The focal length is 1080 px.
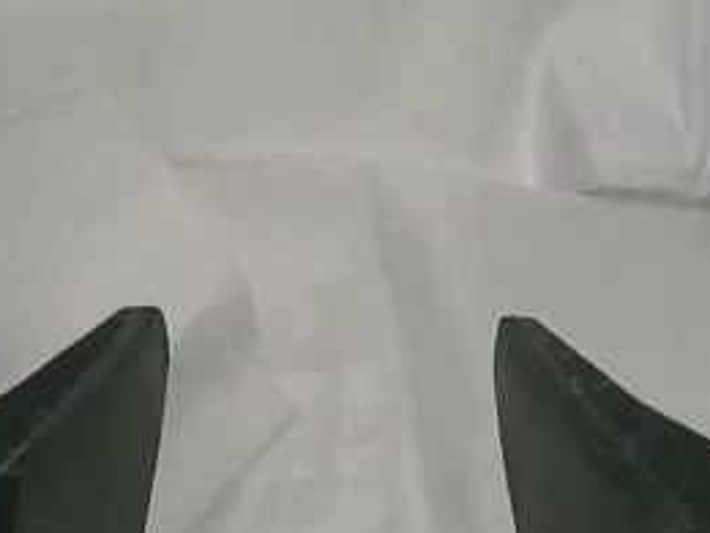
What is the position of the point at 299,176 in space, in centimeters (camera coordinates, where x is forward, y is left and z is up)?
(26.4, 1.4, 2.2)

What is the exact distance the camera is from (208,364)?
0.828ft

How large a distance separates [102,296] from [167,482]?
0.145 ft

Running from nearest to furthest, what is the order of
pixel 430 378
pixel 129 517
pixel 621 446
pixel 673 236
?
pixel 621 446 < pixel 129 517 < pixel 430 378 < pixel 673 236

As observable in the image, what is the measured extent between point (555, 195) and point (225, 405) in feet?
0.359

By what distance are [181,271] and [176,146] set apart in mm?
29

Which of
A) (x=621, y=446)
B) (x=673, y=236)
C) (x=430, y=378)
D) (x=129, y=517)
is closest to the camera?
(x=621, y=446)

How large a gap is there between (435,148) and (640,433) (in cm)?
18.7

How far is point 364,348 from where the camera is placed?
0.906 feet

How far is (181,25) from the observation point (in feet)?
0.822

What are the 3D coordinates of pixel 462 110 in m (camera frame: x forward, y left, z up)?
(0.284, -0.029, 0.041)

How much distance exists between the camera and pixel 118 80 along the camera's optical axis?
0.244 m

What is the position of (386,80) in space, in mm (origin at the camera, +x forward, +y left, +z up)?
(273, -8, 48)

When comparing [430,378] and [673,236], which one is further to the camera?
[673,236]

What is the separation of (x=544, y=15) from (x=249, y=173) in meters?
0.098

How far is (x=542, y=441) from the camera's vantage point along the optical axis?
0.118 metres

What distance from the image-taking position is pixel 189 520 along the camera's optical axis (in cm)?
25.2

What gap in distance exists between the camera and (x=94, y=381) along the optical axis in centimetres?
11.2

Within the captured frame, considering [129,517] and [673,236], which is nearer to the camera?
[129,517]

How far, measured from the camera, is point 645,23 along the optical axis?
310 millimetres

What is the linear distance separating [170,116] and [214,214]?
1.00 inches

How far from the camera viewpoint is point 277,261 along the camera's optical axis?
0.263m
